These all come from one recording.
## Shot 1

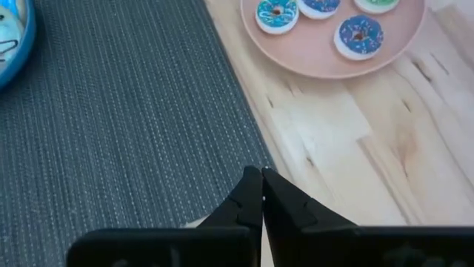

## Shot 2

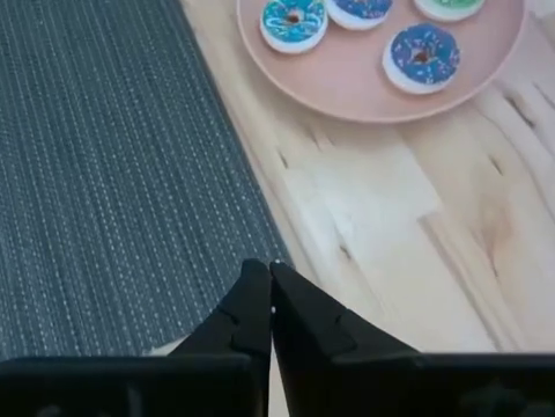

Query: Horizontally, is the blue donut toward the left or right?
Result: right
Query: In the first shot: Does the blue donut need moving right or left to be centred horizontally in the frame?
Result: left
